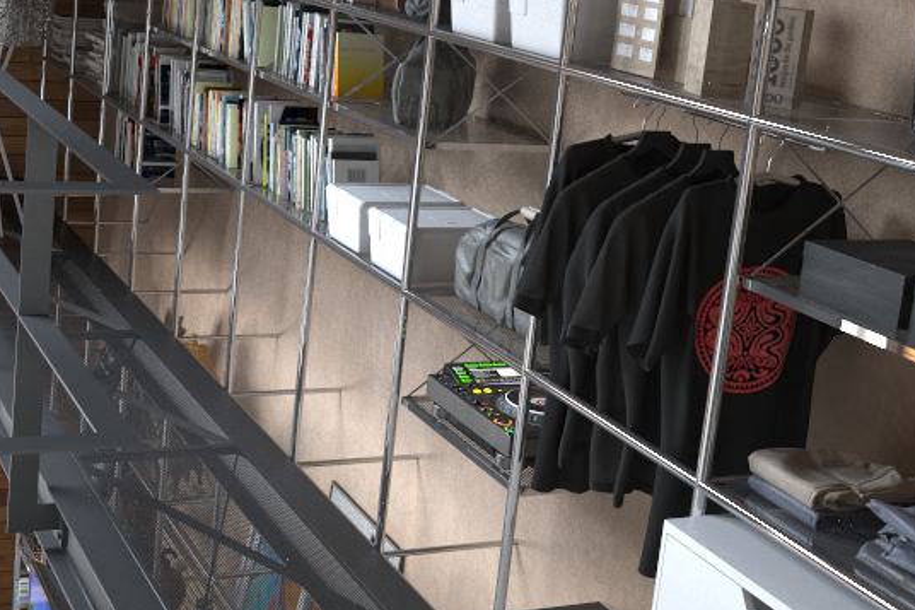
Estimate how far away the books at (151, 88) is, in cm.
547.0
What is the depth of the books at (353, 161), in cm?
399.8
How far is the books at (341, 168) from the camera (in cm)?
411.3
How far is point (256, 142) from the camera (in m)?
4.425
